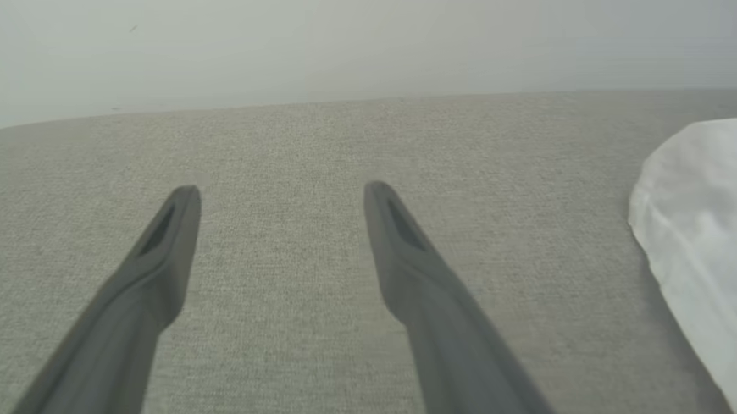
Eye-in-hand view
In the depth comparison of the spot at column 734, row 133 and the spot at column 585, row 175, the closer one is the spot at column 734, row 133.
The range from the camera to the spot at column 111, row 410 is 0.06 meters.
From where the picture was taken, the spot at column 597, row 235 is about 0.23 meters away.
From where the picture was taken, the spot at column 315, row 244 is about 0.22 meters away.
